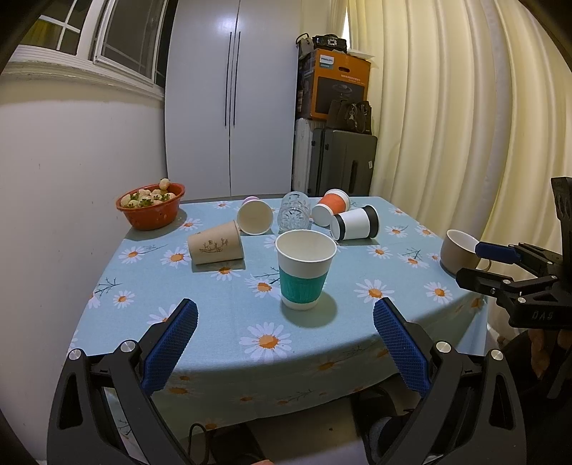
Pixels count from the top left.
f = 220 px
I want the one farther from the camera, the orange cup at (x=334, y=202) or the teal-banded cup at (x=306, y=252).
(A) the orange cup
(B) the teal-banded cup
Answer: (A) the orange cup
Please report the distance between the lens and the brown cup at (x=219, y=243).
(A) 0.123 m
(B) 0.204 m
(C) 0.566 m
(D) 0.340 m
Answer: (D) 0.340 m
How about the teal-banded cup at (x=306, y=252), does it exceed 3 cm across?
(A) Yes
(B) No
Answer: (A) Yes
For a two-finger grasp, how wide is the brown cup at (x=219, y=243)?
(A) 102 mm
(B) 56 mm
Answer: (B) 56 mm
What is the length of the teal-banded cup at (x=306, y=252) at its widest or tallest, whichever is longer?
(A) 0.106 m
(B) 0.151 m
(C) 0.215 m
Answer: (A) 0.106 m
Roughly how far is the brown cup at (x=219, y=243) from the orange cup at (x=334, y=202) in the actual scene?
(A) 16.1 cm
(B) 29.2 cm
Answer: (B) 29.2 cm
